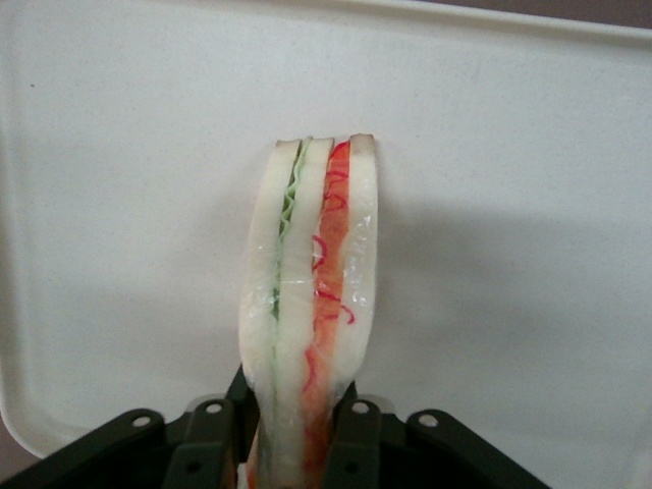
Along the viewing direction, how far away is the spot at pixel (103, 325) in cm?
approx. 22.2cm

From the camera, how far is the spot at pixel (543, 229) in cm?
approx. 19.0cm

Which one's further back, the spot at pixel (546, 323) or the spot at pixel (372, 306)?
the spot at pixel (546, 323)

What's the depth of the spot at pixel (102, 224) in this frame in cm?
approx. 20.6cm

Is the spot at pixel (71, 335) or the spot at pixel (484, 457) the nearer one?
the spot at pixel (484, 457)

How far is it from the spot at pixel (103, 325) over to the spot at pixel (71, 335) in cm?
approx. 2.1cm

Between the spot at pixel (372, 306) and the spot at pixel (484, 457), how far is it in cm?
approx. 5.5cm

